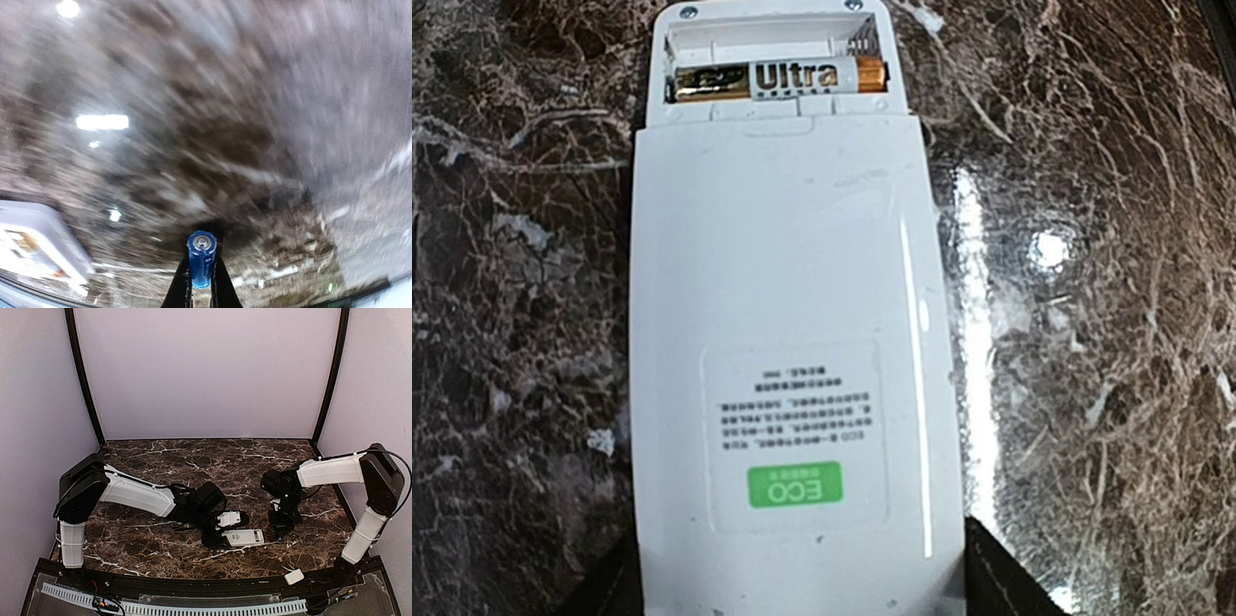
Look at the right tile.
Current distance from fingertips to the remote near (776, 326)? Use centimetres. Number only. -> 4
